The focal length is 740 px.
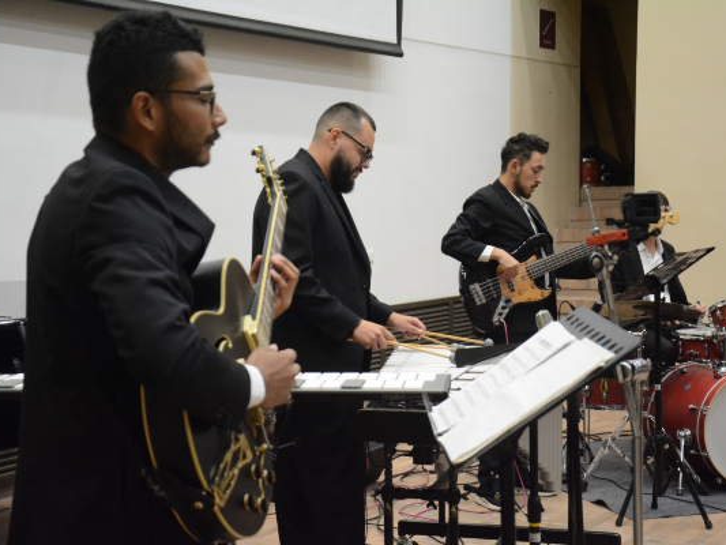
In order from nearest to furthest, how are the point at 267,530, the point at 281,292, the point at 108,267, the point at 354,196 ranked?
the point at 108,267 → the point at 281,292 → the point at 267,530 → the point at 354,196

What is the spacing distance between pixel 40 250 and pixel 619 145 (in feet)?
34.5

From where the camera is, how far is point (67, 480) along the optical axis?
139 cm

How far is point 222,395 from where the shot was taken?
1.34m

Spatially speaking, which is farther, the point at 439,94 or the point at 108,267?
the point at 439,94

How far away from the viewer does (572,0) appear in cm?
851

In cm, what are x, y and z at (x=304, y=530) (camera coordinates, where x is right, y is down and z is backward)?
(-21, 91, -261)

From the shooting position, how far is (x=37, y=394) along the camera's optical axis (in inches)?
55.9

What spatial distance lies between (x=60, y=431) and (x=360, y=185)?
499 centimetres

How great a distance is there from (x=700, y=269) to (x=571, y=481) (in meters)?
5.13

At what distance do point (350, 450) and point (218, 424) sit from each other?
51.8 inches

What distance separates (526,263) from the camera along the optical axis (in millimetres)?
4281

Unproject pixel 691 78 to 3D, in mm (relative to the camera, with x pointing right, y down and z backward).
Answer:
(3101, -1834, -6967)

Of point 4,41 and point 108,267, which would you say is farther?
point 4,41

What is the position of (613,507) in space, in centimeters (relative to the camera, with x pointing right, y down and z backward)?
(142, 133, -418)

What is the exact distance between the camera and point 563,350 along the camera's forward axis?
1494 millimetres

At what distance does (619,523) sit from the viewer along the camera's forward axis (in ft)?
12.7

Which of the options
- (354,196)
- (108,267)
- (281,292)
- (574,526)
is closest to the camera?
(108,267)

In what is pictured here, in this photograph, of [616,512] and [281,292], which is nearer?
[281,292]

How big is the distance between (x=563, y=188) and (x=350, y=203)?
11.1 ft

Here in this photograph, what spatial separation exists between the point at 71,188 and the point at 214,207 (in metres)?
4.00

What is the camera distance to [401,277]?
6.60m

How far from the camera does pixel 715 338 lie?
4545mm
